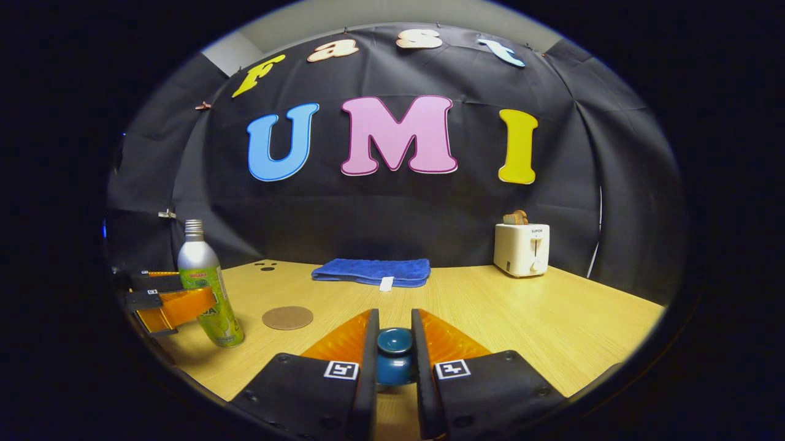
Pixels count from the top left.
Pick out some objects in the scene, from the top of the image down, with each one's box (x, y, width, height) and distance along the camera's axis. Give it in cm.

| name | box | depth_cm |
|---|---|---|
| pink letter M | [341, 96, 117, 80] | 56.8 |
| blue letter U | [247, 103, 72, 78] | 60.1 |
| yellow letter I | [498, 109, 40, 75] | 58.7 |
| white toaster | [494, 224, 56, 53] | 48.5 |
| blue towel | [312, 258, 119, 29] | 56.4 |
| round brown coaster | [262, 306, 51, 24] | 29.4 |

